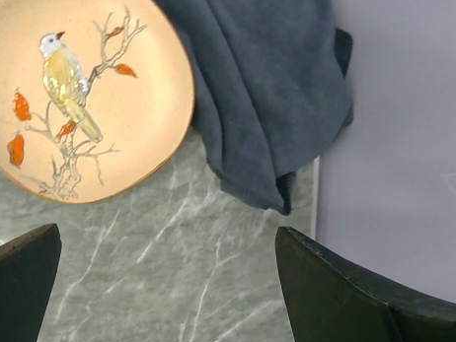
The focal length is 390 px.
To get the blue cloth at (252, 16) over to the cream bird plate at (76, 80), would it have to go right or left in the image?
Answer:
Left
Starting from the blue cloth at (252, 16), which way in the image do you go to reach the cream bird plate at (76, 80): up or down?
Answer:
Down
